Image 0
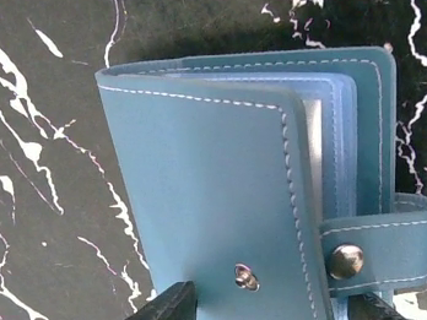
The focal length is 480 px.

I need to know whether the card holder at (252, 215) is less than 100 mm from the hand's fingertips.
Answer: yes
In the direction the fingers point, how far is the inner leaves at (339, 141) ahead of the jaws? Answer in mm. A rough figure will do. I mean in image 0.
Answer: 13 mm
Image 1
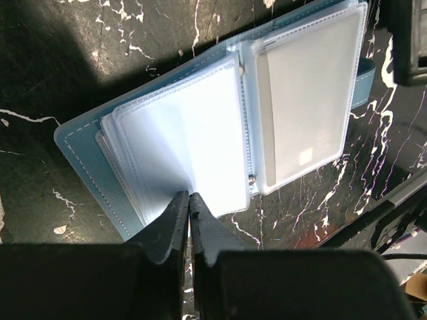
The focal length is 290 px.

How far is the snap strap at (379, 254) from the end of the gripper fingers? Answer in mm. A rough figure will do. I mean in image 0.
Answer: 43 mm
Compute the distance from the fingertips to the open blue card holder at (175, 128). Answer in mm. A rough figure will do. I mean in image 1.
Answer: 45 mm
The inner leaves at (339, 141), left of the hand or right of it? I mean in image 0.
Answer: right
